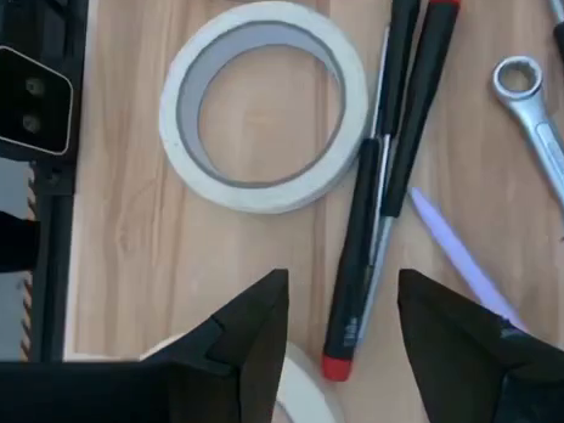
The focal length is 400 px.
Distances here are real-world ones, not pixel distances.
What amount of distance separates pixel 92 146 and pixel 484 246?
0.209 metres

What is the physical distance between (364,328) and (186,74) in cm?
14.8

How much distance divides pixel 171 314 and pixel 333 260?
8.7 cm

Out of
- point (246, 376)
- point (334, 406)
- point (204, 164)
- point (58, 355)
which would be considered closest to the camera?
point (246, 376)

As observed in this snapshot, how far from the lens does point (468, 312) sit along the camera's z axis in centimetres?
7.4

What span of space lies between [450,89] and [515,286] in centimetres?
9.5

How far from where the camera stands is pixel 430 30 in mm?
174

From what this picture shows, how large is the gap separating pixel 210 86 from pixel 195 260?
0.300 feet

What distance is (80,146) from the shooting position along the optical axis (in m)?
0.225

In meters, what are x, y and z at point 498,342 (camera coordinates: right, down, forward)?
(0.036, 0.022, 0.063)

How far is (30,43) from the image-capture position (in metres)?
0.208

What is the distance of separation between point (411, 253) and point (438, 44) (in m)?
0.096

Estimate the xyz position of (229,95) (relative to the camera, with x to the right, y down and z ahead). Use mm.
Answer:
(-27, -61, 207)

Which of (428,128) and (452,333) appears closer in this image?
(452,333)

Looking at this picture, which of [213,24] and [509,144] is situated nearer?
[509,144]

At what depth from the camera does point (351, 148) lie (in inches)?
6.78

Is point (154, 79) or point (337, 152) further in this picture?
point (154, 79)

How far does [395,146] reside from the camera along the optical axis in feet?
0.594

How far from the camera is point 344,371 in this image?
16.8 cm

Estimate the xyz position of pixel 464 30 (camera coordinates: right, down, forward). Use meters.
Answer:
(0.088, -0.086, 0.182)

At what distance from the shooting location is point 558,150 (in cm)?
16.2

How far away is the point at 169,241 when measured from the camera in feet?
0.678

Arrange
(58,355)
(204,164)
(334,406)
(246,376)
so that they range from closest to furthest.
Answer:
(246,376)
(334,406)
(204,164)
(58,355)
